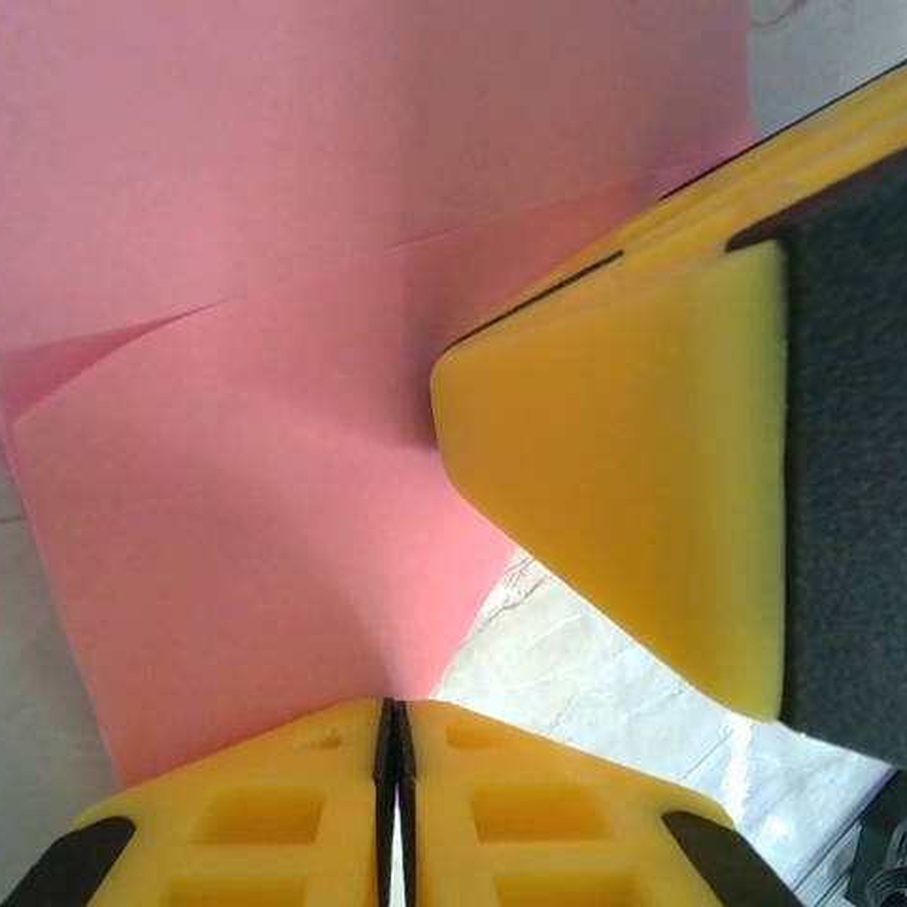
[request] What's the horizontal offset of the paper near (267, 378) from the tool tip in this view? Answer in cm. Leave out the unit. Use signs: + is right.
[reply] -1.2
